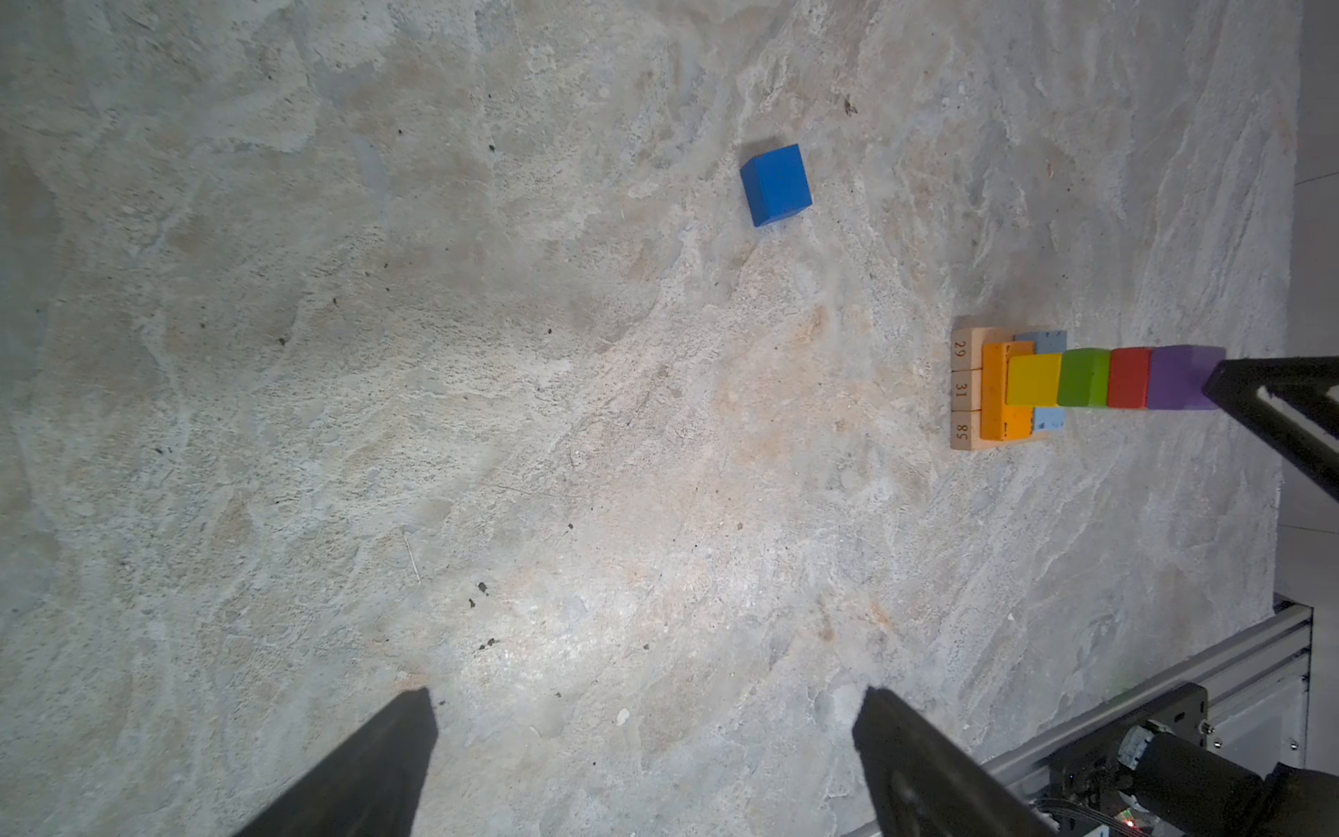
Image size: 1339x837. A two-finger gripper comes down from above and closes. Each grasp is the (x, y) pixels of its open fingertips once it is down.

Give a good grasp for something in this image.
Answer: [[759, 126], [792, 250]]

